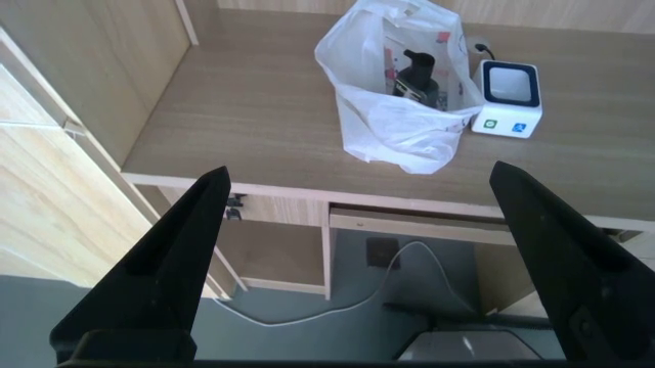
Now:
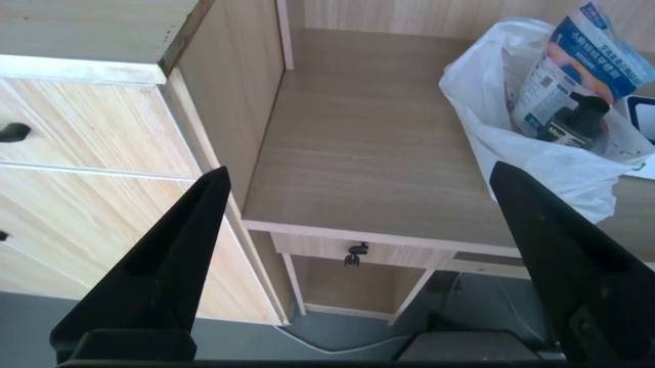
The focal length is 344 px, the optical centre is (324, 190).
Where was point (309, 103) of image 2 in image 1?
[206, 74]
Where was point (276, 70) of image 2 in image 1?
[178, 44]
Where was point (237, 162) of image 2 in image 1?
[112, 121]
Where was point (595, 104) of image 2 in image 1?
[423, 60]
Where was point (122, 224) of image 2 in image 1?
[14, 179]
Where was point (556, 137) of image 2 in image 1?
[402, 93]
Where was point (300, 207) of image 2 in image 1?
[176, 161]
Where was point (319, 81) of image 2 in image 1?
[221, 55]
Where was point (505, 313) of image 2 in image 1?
[439, 287]
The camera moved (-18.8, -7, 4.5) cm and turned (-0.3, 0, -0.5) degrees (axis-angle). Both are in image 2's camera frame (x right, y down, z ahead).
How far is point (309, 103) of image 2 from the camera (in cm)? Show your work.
In image 1: (206, 74)
Lens distortion: small
With the camera's turn undone = (206, 74) rotated by (0.3, 0, 0.5) degrees = (207, 71)
Disparity in x = 207 − 309 = -102 px
Pixels from centre = 207 − 324 = -117 px
Depth = (focal length × move right − pixels from centre × move ahead) ÷ disparity = (344 × (-18.8) − (-117) × 4.5) ÷ (-102) = (-6467.2 − (-526.5)) ÷ (-102) = -5940.7 ÷ (-102) = 58.2 cm
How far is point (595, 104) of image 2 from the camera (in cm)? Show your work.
In image 1: (423, 60)
Lens distortion: small
With the camera's turn undone = (423, 60) rotated by (0.3, 0, 0.5) degrees = (424, 59)
Disparity in x = 424 − 595 = -171 px
Pixels from centre = 424 − 324 = 100 px
Depth = (focal length × move right − pixels from centre × move ahead) ÷ disparity = (344 × (-18.8) − 100 × 4.5) ÷ (-171) = (-6467.2 − 450) ÷ (-171) = -6917.2 ÷ (-171) = 40.5 cm
